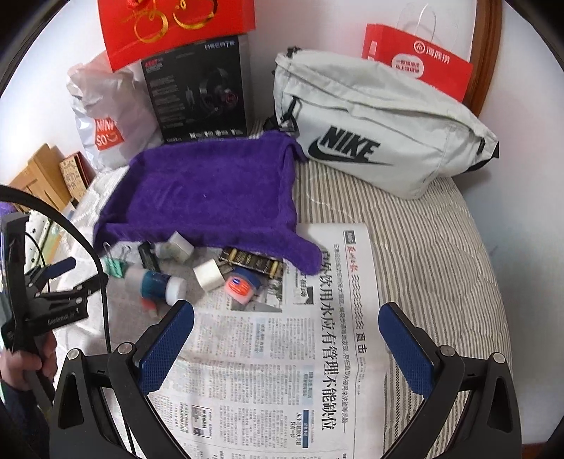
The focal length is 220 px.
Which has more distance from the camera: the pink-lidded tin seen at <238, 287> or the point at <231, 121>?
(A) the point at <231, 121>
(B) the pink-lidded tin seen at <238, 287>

A

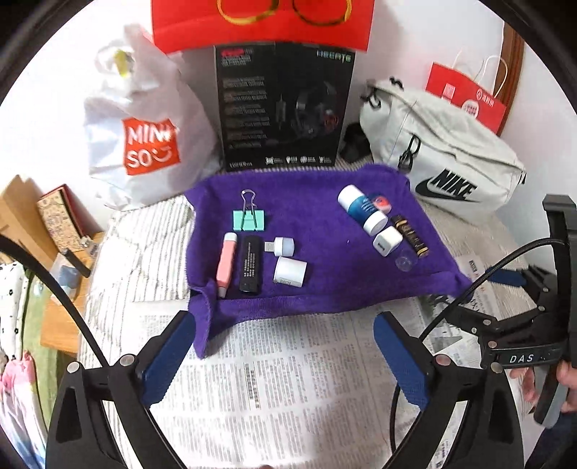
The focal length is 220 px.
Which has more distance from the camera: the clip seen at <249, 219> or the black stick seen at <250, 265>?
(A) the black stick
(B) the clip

B

